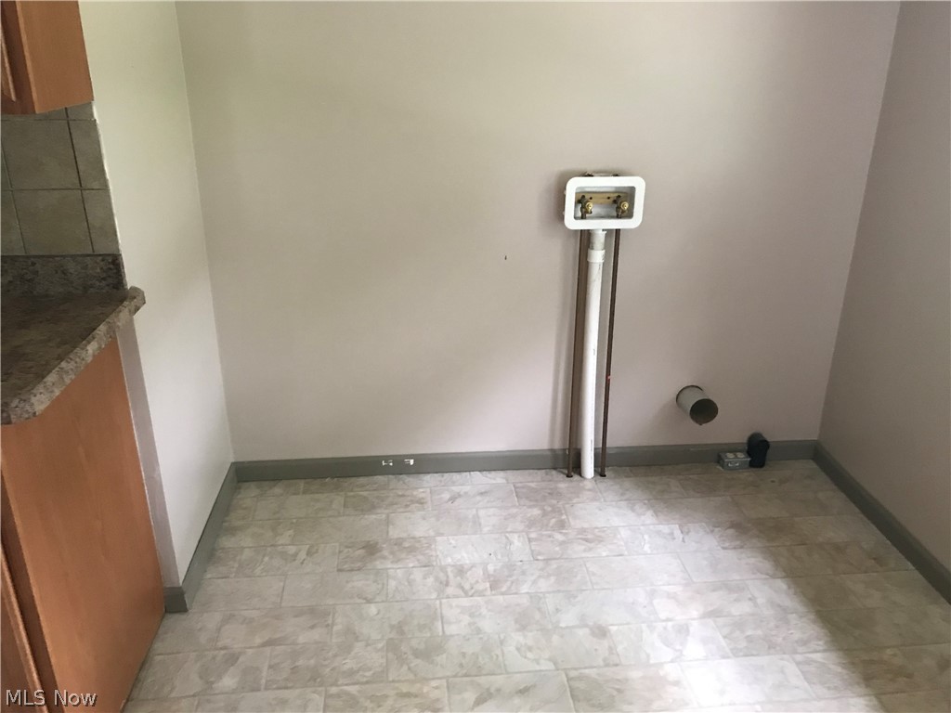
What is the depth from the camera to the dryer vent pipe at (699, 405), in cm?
270.8
